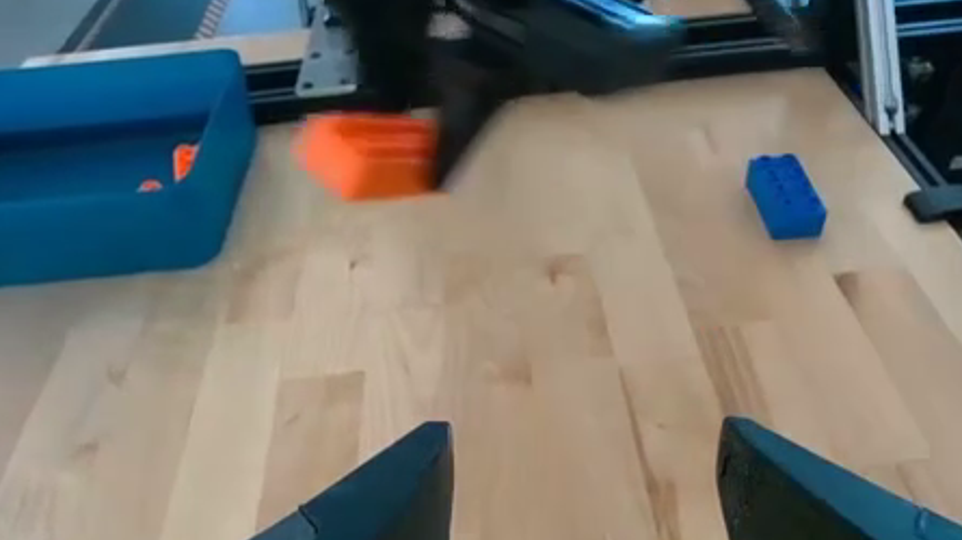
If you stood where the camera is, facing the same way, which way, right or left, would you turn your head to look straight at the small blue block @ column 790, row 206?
Right
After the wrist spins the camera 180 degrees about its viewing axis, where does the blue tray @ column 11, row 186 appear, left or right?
Right
